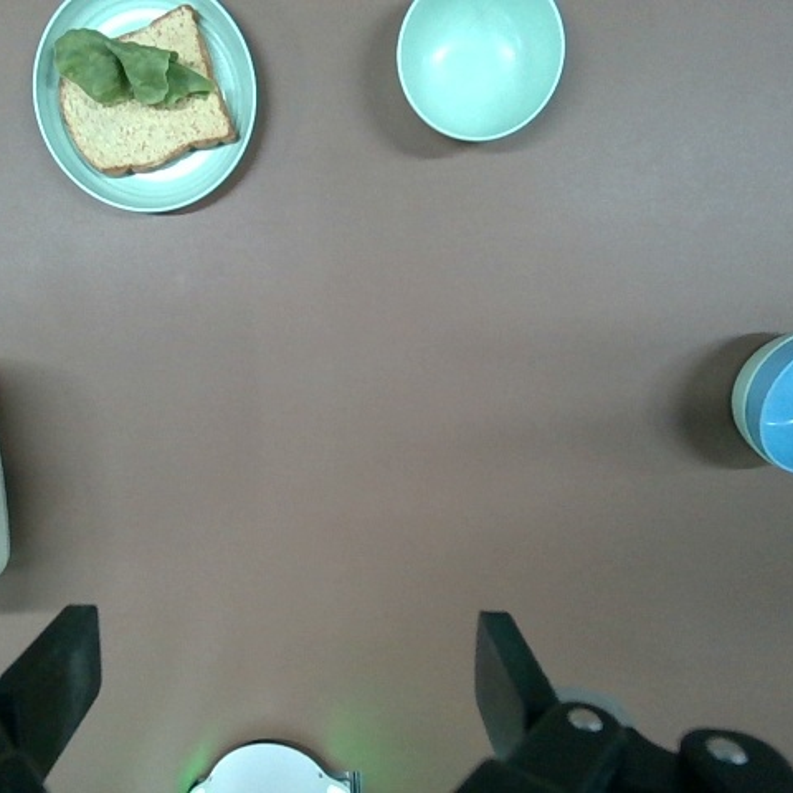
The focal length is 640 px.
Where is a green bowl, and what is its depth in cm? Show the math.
Pixel: (479, 61)
Edge pixels: (398, 71), (560, 71)
Size in pixels = 560 - 398 = 162 px
Physical size ≈ 13.2 cm
Distance from the camera = focal length · physical size / size in pixels = 640 · 13.2 / 162 = 52.1 cm
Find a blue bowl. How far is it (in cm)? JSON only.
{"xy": [792, 395], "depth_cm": 59.6}
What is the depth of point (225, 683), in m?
0.709
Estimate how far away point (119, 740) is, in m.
0.730
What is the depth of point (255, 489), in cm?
65.9
